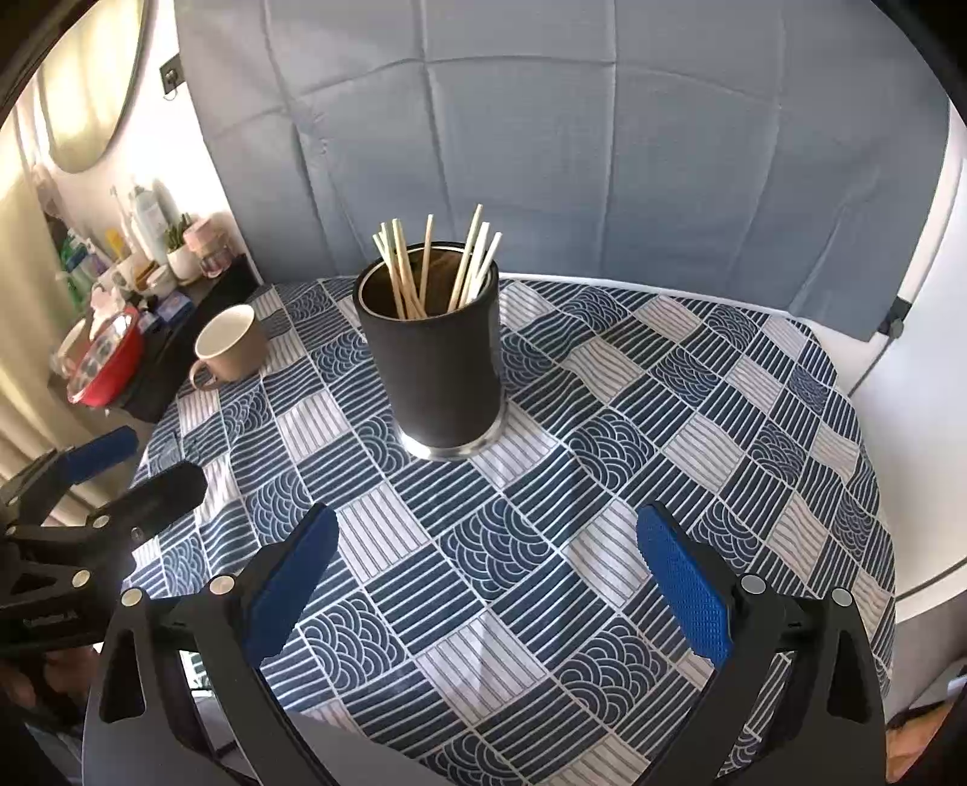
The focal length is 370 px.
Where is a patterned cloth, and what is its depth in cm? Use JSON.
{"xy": [488, 626], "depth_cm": 25.4}
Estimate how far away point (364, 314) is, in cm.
24.0
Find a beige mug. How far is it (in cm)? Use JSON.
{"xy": [233, 328], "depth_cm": 43.0}
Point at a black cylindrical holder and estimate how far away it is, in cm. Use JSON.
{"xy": [438, 367], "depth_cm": 26.3}
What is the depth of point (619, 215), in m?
0.405
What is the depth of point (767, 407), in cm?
35.7
